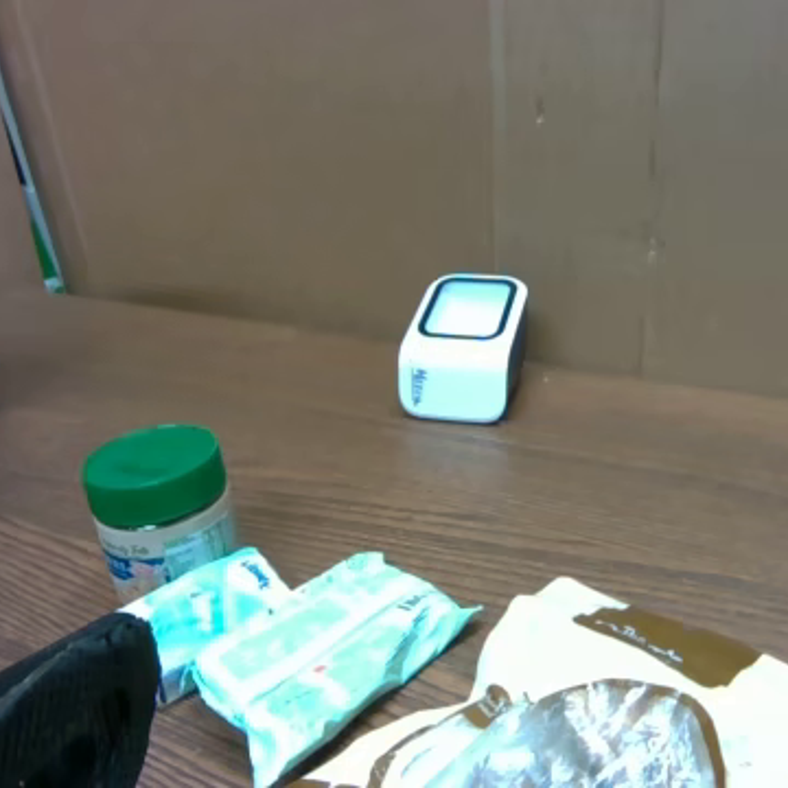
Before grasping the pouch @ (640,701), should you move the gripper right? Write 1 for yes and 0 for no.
1

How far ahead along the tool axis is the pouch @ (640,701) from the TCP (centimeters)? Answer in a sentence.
The gripper's remaining advance to be level with the pouch @ (640,701) is 13 centimeters.

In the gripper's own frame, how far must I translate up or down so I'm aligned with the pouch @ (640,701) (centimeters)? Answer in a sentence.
The TCP, moving up or down in gripper coordinates to center on the pouch @ (640,701), needs to go 16 centimeters down.

